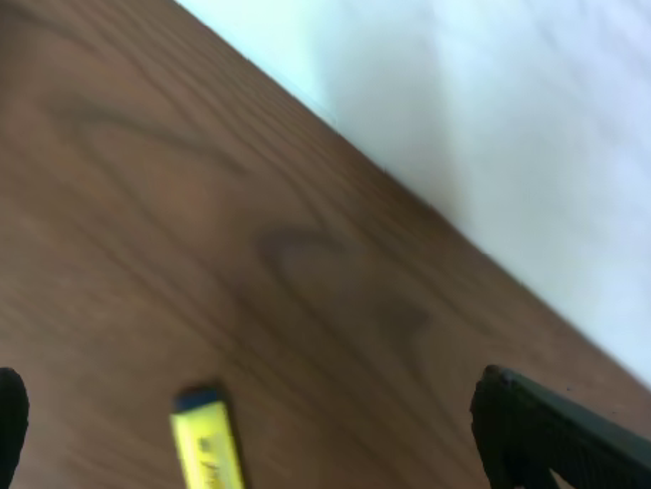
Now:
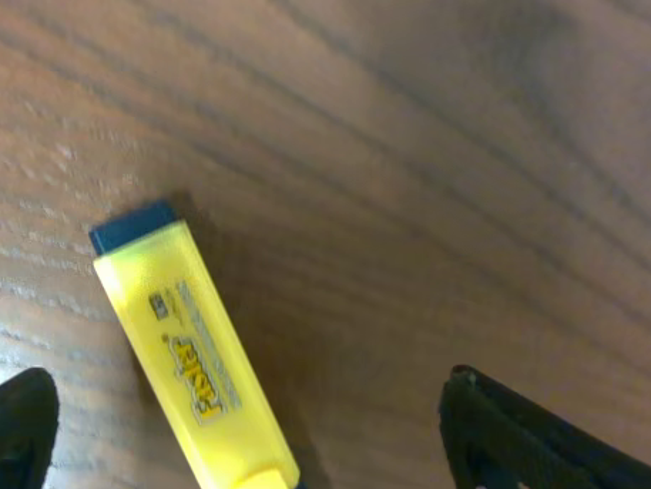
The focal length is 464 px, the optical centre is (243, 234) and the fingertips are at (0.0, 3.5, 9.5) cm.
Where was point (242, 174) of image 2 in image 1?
[252, 375]
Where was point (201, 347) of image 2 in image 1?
[220, 471]
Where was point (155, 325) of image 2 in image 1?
[199, 456]
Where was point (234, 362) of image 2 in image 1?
[235, 483]
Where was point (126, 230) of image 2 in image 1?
[192, 401]
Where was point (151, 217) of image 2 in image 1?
[206, 396]
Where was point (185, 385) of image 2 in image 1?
out of view
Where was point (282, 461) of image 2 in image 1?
out of view
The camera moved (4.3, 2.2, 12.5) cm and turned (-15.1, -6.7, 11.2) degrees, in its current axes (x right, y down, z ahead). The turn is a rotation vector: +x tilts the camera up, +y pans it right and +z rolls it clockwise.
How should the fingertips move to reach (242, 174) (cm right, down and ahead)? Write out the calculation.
Match in image 1: (252, 375)
Lens distortion: small
Corrected for the turn = (252, 375) rotated by (15.1, 6.7, -11.2) degrees = (320, 241)
Parallax in x = 320 - 242 = 78 px
Pixels from centre = 320 - 243 = 77 px
Depth = (focal length · move right - pixels from centre · move ahead) / parallax = (464 · 4.3 - 77 · 12.5) / 78 = (1995.2 - 962.5) / 78 = 1032.7 / 78 = 13.2 cm
Right of the camera = (x - centre x) · depth / focal length = (242 - 243) · 13.2 / 464 = 0.0 cm
Down from the camera = (y - centre y) · depth / focal length = (174 - 234) · 13.2 / 464 = -1.7 cm
From the fingertips = (right, down, depth) - fingertips = (0.0, -1.7, 13.2) - (0.0, 3.5, 9.5) = (0.0, -5.2, 3.7) cm
If I closed now, would that point be between the fingertips? no
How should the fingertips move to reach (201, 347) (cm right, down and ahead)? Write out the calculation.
Match in image 1: (220, 471)
Lens distortion: small
Corrected for the turn = (220, 471) rotated by (15.1, 6.7, -11.2) degrees = (305, 329)
Parallax in x = 305 - 201 = 104 px
Pixels from centre = 305 - 243 = 62 px
Depth = (focal length · move right - pixels from centre · move ahead) / parallax = (464 · 4.3 - 62 · 12.5) / 104 = (1995.2 - 775) / 104 = 1220.2 / 104 = 11.7 cm
Right of the camera = (x - centre x) · depth / focal length = (201 - 243) · 11.7 / 464 = -1.1 cm
Down from the camera = (y - centre y) · depth / focal length = (347 - 234) · 11.7 / 464 = 2.8 cm
From the fingertips = (right, down, depth) - fingertips = (-1.1, 2.8, 11.7) - (0.0, 3.5, 9.5) = (-1.1, -0.7, 2.2) cm
If I closed now, would that point be between the fingertips? no
